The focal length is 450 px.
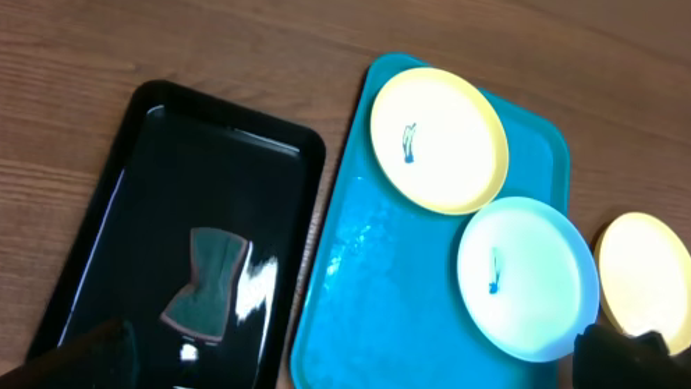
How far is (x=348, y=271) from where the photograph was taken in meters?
0.473

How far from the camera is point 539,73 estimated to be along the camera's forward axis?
0.658 m

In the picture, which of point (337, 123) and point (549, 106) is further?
point (549, 106)

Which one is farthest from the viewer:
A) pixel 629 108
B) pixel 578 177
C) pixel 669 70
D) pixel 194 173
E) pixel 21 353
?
pixel 669 70

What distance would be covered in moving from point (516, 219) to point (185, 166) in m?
0.387

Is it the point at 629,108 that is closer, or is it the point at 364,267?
the point at 364,267

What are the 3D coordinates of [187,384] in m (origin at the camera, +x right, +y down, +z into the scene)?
(-0.136, 0.163, 0.394)

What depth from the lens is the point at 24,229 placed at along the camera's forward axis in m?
0.387

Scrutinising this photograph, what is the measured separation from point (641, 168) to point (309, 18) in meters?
0.543

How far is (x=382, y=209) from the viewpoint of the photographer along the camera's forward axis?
1.655 ft

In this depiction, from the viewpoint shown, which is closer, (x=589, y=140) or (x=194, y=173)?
(x=194, y=173)

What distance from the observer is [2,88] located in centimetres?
41.1

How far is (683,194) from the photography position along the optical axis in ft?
2.284

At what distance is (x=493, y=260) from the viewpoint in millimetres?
532

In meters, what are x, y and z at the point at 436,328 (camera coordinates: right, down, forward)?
(0.098, 0.144, 0.488)

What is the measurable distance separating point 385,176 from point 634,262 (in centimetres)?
38.3

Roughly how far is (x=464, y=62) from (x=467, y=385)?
0.408 m

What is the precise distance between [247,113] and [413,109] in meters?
0.206

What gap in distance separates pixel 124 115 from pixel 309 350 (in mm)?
284

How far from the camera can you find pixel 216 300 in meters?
0.417

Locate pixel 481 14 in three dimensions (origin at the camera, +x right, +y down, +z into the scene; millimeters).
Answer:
(199, -263, 650)

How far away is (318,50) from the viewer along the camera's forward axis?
1.764 feet

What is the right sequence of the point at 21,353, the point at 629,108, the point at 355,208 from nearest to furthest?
1. the point at 21,353
2. the point at 355,208
3. the point at 629,108
